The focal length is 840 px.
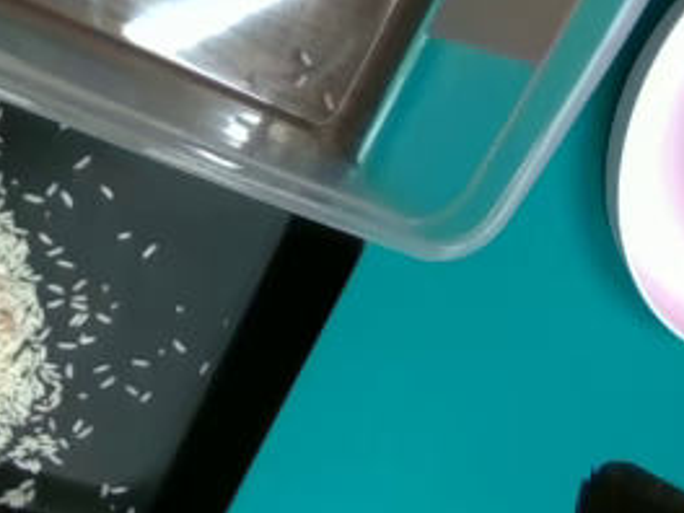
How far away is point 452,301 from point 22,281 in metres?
0.169

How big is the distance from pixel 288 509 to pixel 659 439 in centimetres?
17.4

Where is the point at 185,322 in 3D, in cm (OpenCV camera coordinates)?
(-5.9, 2.5, 31.5)

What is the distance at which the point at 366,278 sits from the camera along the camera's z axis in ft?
1.097

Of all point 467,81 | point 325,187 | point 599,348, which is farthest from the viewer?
point 599,348

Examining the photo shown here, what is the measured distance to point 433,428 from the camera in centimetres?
37.3

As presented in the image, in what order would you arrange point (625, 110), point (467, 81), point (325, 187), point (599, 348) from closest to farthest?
1. point (325, 187)
2. point (467, 81)
3. point (625, 110)
4. point (599, 348)

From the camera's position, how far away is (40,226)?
28.0 centimetres

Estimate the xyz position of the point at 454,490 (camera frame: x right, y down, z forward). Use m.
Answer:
(0.046, 0.101, 0.390)

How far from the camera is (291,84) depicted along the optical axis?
11.62 inches

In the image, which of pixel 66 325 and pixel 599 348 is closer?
pixel 66 325

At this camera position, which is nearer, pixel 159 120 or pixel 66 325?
pixel 159 120

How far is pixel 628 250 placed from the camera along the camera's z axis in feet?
1.133

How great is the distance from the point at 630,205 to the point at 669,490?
267 mm

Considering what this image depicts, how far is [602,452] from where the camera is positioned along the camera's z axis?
410 mm

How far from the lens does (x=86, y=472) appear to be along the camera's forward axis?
325 millimetres

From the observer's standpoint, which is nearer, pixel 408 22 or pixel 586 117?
pixel 408 22

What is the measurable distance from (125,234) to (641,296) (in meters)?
0.221

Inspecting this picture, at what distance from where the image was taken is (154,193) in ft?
0.958

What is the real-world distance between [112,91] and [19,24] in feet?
0.212

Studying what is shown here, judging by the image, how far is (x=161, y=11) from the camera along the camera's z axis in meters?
0.270

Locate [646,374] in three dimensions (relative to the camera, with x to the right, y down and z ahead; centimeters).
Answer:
(12.9, 5.0, 40.1)

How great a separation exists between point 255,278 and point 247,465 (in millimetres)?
68
